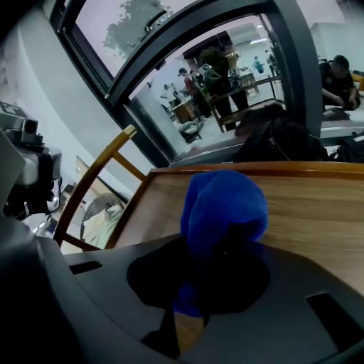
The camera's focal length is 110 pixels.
(1) Looking at this photo, would you say the black bag seen at <281, 146> is nearer to the camera than the bunched blue cloth seen at <224, 206>? Answer in JSON.
Solution: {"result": false}
(2) How far away from the viewer does the spot at pixel <149, 209> sit? Report lengths in centimetres. Answer in JSON.
Solution: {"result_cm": 21.4}
(3) Give me the range from the camera to the spot at pixel <140, 215>. Report lengths in centimetres. Answer in JSON.
Solution: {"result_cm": 22.5}
(4) i need the depth for the spot at pixel <124, 116>
Report lengths in centimetres. Answer in JSON.
Solution: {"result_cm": 60.9}
(5) Check whether the spot at pixel <175, 188> lies at a greater depth than the spot at pixel <204, 207>. Answer in JSON.
Solution: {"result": true}
(6) Find the depth of the spot at pixel <117, 212>. Report lengths in centimetres. Answer in JSON.
Solution: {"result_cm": 73.8}
(7) Let me know the depth of the spot at pixel <246, 188>. Report lengths in centimetres. Answer in JSON.
Solution: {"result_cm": 7.8}
